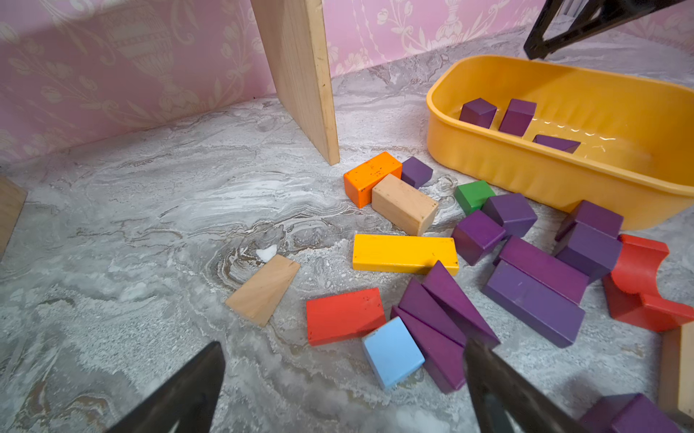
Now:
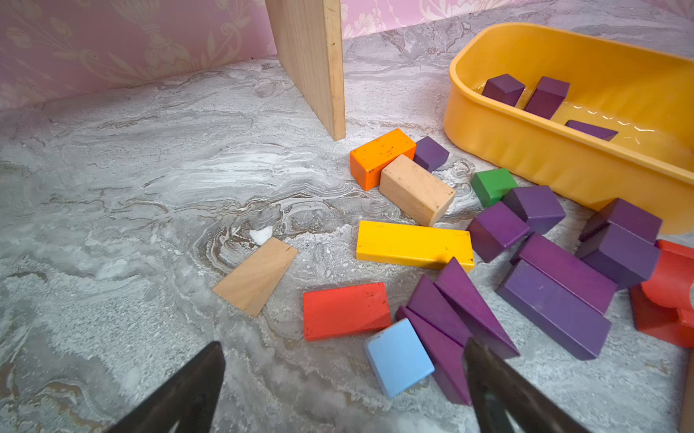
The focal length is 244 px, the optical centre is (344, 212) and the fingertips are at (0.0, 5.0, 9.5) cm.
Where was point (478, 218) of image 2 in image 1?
[459, 226]
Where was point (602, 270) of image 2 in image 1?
[574, 265]
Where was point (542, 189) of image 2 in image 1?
[515, 197]
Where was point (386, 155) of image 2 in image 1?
[375, 175]
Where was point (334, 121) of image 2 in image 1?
[328, 148]
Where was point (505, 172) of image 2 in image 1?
[484, 184]
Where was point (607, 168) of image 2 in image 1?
[570, 175]
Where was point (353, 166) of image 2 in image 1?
[347, 186]
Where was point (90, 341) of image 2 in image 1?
[114, 357]
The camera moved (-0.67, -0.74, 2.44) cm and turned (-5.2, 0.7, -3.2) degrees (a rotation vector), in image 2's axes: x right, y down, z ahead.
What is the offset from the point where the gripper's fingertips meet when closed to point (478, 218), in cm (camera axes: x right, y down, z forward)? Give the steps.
Match in image 1: (459, 226)
Lens distortion: small
Corrected for the turn = (459, 226) rotated by (5.2, -0.7, 3.2) degrees = (455, 210)
Disparity in x = 455 − 478 = -23 px
Pixels from centre = 455 − 344 = 111 px
Depth = (focal length × move right − pixels from centre × move ahead) / disparity = (244 × (-0.67) − 111 × 2.44) / (-23) = (-163.48 − 270.84) / (-23) = -434.32 / (-23) = 18.9 cm
Right of the camera = (x − centre x) × depth / focal length = (478 − 344) × 18.9 / 244 = 10.4 cm
Down from the camera = (y − centre y) × depth / focal length = (218 − 212) × 18.9 / 244 = 0.5 cm
From the fingertips = (right, down, depth) − fingertips = (10.4, 0.5, 18.9) − (0.0, 5.0, 9.5) = (10.4, -4.5, 9.4) cm
Between the fingers? no
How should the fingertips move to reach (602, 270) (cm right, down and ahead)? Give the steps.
Match in image 1: (574, 265)
Lens distortion: small
Corrected for the turn = (574, 265) rotated by (5.2, -0.7, 3.2) degrees = (562, 254)
Disparity in x = 562 − 602 = -40 px
Pixels from centre = 562 − 344 = 218 px
Depth = (focal length × move right − pixels from centre × move ahead) / disparity = (244 × (-0.67) − 218 × 2.44) / (-40) = (-163.48 − 531.92) / (-40) = -695.4 / (-40) = 17.4 cm
Right of the camera ≈ 18.4 cm
Down from the camera ≈ 3.9 cm
From the fingertips = (right, down, depth) − fingertips = (18.4, 3.9, 17.4) − (0.0, 5.0, 9.5) = (18.4, -1.1, 7.9) cm
Between the fingers? no
